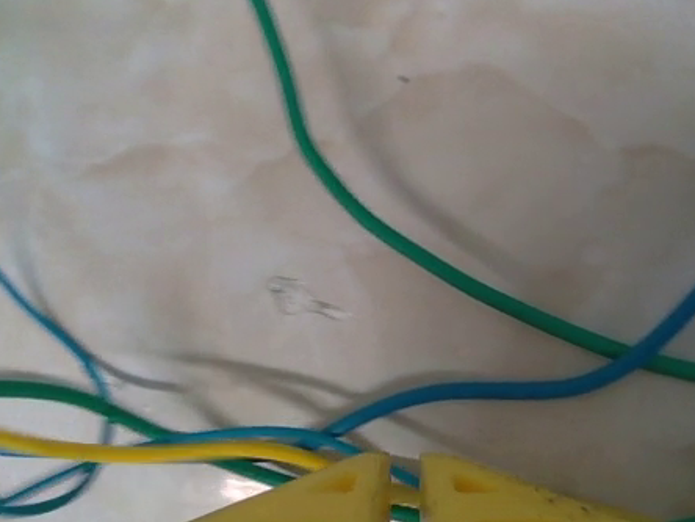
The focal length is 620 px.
Between point [64, 478] and point [520, 193], what's closest to the camera? -> point [520, 193]
If you measured straight from point [409, 398] to point [520, 193] with a ruler, what would you get? (Unit: centimeters) -> 4.2 cm
depth of point [359, 394]
(Unit: centimeters) -> 11.8 cm
Is point [204, 435] more than 7 cm from where the picture was taken? True or false? -> true
How far is point [27, 218] from me, looking through this camera? (Unit: centimeters) -> 14.8 cm
I need to know which of point [409, 398] and point [146, 450] is farther from the camera. -> point [146, 450]
